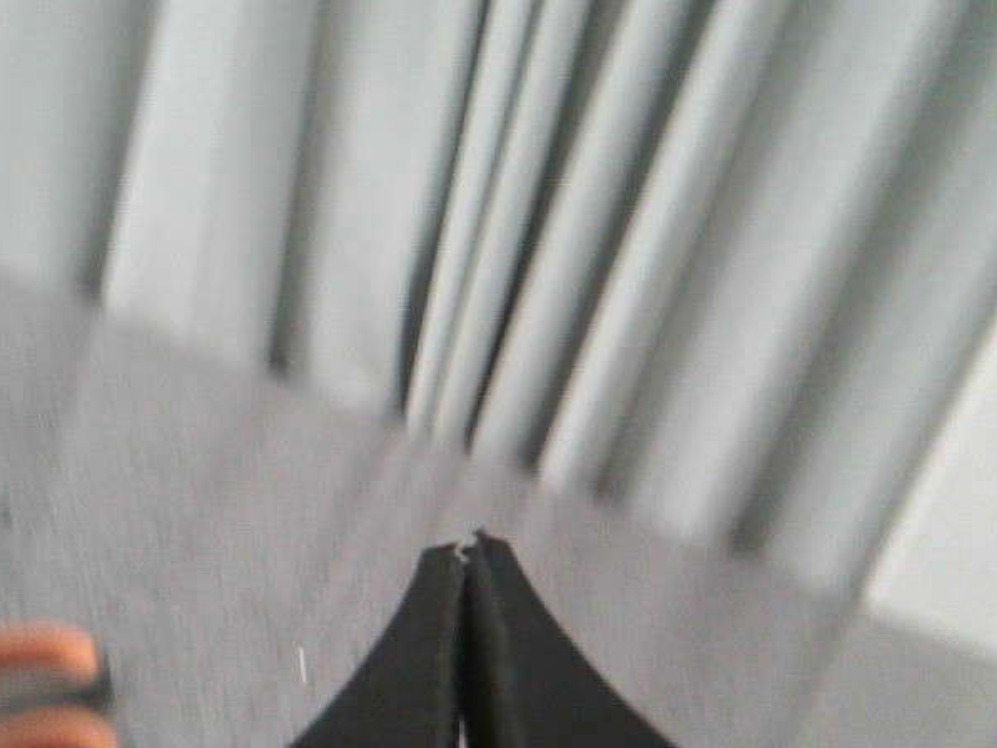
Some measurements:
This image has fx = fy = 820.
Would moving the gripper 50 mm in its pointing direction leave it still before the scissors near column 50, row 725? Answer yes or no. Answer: Yes.
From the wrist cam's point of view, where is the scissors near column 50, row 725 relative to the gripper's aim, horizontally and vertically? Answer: Left by 117 mm and down by 100 mm.
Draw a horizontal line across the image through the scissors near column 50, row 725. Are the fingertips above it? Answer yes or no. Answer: Yes.
